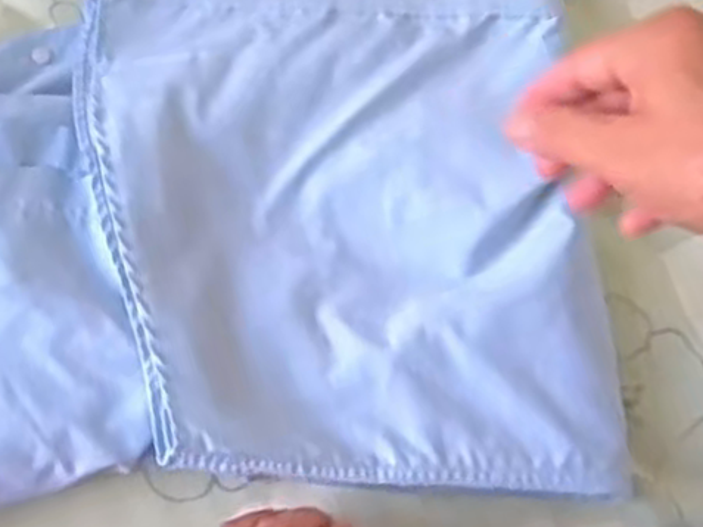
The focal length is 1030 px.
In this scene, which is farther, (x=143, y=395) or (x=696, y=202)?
(x=143, y=395)

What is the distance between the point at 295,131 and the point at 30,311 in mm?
176

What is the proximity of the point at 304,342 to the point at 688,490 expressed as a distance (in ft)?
0.672

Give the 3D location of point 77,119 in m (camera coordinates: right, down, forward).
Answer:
(-0.150, -0.079, 0.547)

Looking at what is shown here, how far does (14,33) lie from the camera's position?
59.2 centimetres

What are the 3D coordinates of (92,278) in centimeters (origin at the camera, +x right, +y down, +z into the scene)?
(-13.0, 0.8, 50.5)

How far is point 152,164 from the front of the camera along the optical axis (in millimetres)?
532

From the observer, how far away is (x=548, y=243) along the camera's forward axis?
55.9 centimetres

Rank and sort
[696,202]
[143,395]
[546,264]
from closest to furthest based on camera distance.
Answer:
[696,202], [143,395], [546,264]

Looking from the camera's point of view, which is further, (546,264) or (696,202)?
(546,264)

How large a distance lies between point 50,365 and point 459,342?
200mm

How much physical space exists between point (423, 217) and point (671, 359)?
0.477 ft

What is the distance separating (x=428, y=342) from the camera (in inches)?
20.82

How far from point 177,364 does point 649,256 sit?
0.872ft

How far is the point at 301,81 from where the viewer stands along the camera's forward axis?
1.889ft

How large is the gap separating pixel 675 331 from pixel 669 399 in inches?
1.47

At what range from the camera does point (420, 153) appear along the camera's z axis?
0.571 meters

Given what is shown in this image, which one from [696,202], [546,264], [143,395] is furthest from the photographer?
[546,264]

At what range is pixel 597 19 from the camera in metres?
0.656

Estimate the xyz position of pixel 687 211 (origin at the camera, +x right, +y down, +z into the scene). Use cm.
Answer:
(12.0, -2.0, 42.0)

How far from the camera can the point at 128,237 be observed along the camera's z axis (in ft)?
1.675

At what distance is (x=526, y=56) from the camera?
0.614 meters
